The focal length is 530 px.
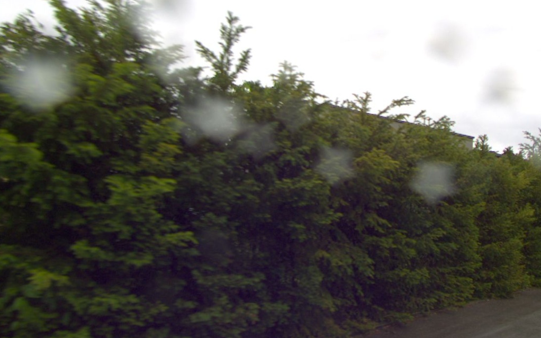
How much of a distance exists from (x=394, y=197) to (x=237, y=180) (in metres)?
2.34

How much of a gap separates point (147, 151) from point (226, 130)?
124 cm

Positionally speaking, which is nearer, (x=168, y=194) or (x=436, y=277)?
(x=168, y=194)

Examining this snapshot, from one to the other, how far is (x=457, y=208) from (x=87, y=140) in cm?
519

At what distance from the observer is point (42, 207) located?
11.9 ft

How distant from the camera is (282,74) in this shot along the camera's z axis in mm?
5352

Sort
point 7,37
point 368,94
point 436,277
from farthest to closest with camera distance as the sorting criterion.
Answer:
point 436,277, point 368,94, point 7,37

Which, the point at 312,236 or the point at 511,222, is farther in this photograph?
the point at 511,222

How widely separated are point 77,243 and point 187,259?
2.72ft

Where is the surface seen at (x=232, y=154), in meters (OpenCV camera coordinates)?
(-0.30, -0.11, 4.15)

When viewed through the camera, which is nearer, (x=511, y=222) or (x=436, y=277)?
(x=436, y=277)

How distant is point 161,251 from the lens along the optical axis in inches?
141

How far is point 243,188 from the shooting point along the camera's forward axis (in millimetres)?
3976

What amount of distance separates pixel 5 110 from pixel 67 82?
0.40 metres

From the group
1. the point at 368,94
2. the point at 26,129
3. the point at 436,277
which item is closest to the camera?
the point at 26,129

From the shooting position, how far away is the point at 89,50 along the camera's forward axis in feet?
12.8

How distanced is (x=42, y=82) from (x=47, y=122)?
0.29 metres

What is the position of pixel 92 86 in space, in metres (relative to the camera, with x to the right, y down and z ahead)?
(-1.07, -0.48, 3.23)

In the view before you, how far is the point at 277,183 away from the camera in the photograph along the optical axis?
4096 millimetres

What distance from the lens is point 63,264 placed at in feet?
11.1

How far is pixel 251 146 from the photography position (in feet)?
13.8

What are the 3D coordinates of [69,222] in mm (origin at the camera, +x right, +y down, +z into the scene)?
(-1291, 338, 3396)

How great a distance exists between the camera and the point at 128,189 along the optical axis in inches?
125
